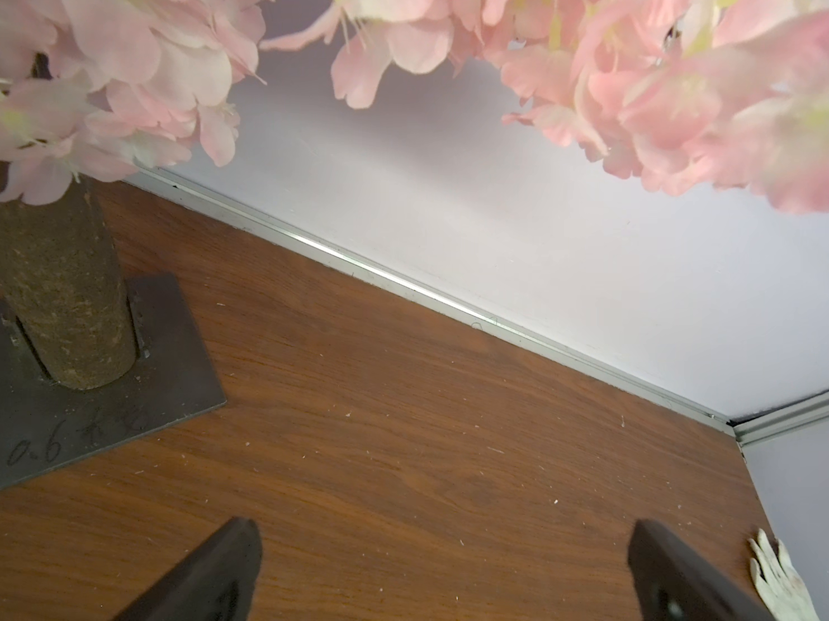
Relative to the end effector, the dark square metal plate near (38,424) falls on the left.
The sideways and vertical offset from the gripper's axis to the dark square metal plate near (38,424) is 11 inches left and 4 inches down.
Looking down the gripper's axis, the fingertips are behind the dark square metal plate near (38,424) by 5 inches.
